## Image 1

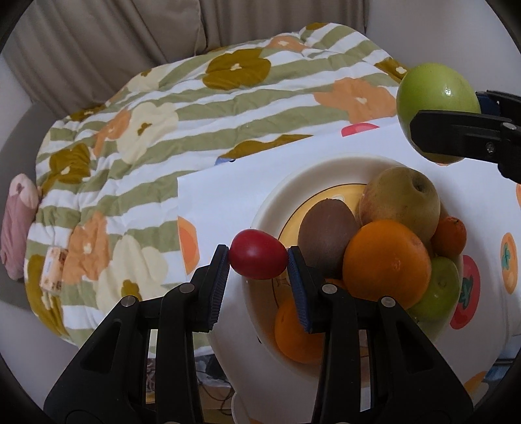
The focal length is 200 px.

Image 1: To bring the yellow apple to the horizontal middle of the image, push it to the left.
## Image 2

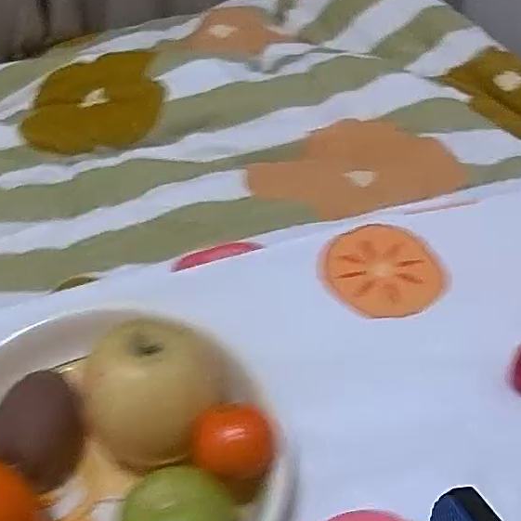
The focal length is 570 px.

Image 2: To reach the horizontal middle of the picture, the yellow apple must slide right.
